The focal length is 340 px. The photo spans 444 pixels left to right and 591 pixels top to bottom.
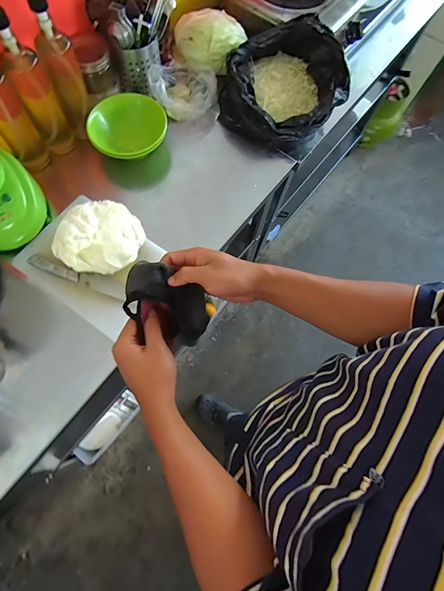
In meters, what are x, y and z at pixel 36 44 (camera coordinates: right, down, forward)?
(-0.335, -0.455, 0.585)

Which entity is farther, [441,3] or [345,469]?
[441,3]

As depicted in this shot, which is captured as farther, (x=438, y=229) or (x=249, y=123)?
(x=438, y=229)

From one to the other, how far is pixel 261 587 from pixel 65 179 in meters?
0.875

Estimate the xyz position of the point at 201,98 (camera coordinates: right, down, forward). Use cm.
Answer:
(-4.9, -46.4, 76.8)

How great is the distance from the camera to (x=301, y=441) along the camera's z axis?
35.9cm

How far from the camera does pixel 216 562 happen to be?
0.338 meters

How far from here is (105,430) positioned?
3.634 feet

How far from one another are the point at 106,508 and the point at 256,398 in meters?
0.682

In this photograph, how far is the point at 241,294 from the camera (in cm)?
44.8

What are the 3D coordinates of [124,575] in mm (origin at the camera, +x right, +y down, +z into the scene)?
(-327, 940, 1154)

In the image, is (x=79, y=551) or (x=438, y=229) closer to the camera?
(x=79, y=551)

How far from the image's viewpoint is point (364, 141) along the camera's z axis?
169.5cm

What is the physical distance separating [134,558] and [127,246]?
114.3cm

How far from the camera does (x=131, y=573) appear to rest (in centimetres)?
116.1

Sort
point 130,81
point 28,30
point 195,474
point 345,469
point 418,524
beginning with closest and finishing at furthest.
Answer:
point 418,524 → point 345,469 → point 195,474 → point 28,30 → point 130,81

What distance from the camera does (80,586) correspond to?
3.715ft

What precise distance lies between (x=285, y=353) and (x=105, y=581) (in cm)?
99.8

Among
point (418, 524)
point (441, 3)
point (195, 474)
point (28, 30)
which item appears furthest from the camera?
point (441, 3)

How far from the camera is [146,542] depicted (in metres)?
1.204

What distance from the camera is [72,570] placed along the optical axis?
114.9 centimetres

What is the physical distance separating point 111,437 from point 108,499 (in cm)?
29.8

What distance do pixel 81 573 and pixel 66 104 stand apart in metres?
1.419
